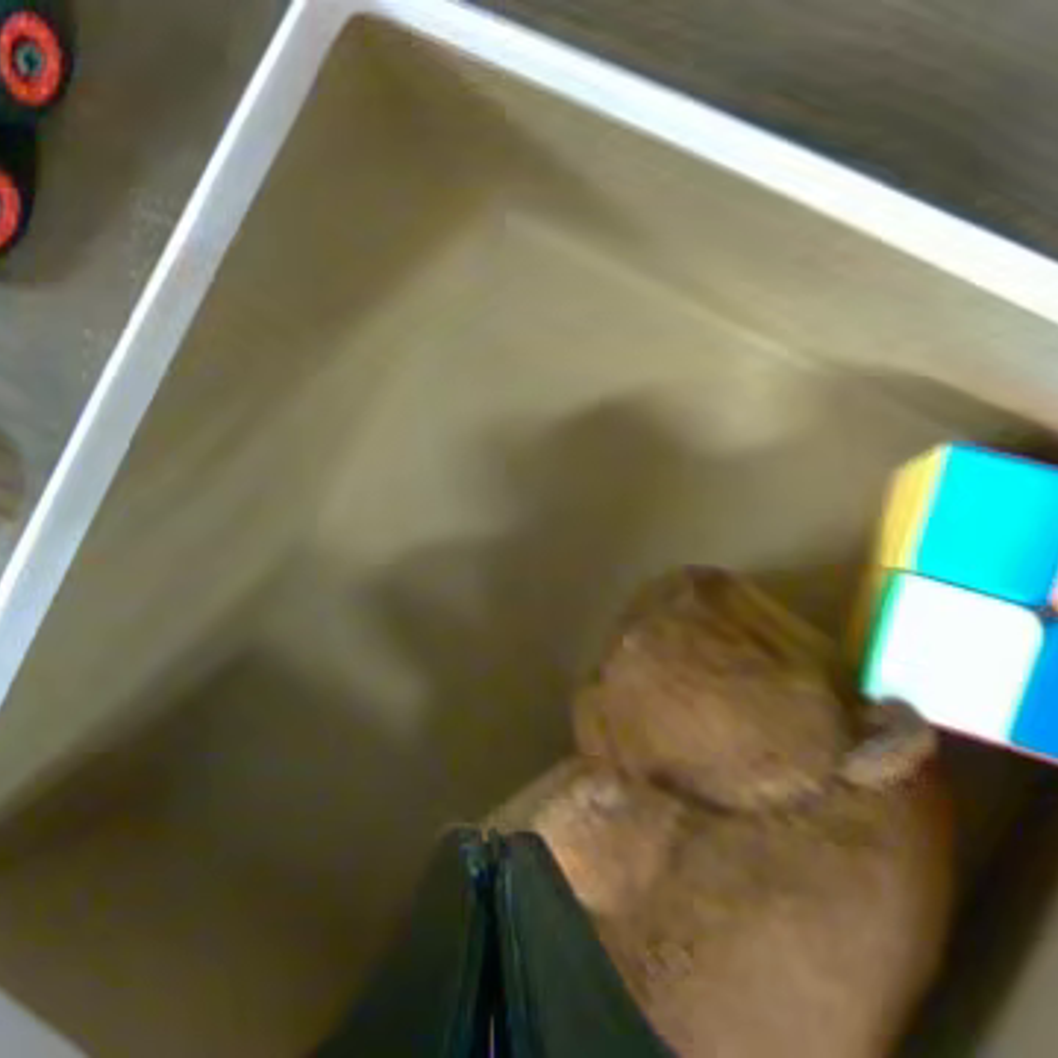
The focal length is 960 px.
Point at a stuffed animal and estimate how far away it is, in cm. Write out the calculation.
Position in the image: (736, 818)
Opposite edges: (574, 712), (929, 978)
Span in the image = √((929 − 574)² + (978 − 712)²) = 444 px
Actual span ≈ 7.5 cm
Distance from the camera = focal length × actual span / span in the image = 960 × 7.5 / 444 = 16.2 cm
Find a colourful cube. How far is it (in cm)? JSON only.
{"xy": [1050, 577], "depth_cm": 16.7}
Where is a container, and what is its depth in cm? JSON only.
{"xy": [553, 342], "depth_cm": 24.2}
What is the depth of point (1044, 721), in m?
0.167
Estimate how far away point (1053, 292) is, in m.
0.128
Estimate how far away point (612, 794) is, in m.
0.164
